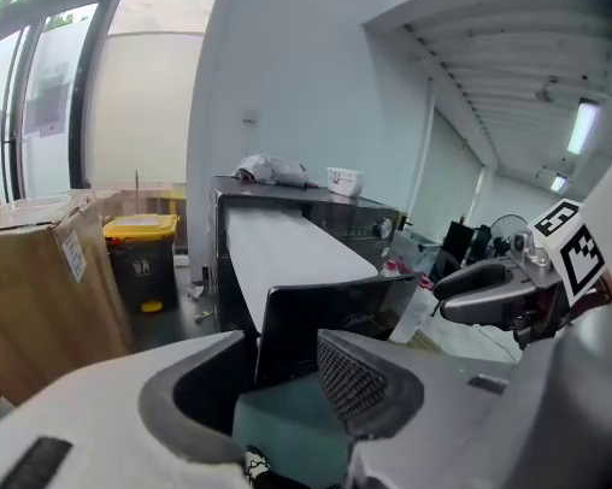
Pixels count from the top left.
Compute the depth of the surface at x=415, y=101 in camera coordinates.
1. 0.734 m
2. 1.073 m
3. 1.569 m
3

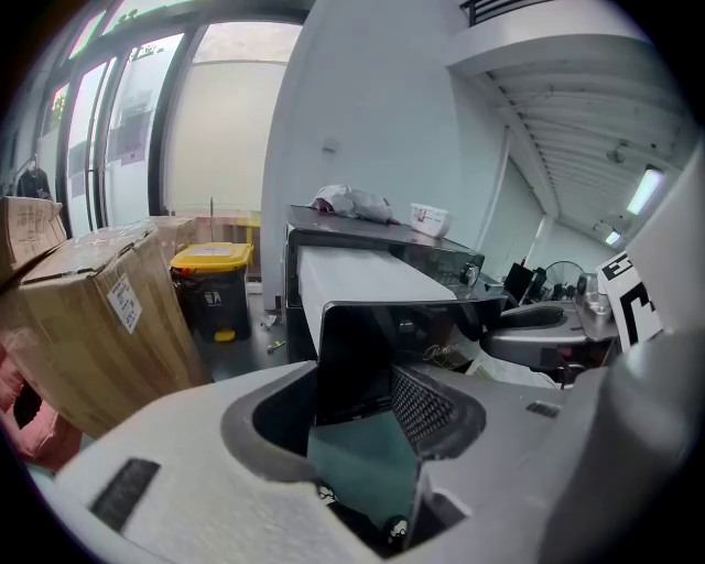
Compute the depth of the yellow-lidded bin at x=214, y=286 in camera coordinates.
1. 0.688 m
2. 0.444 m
1

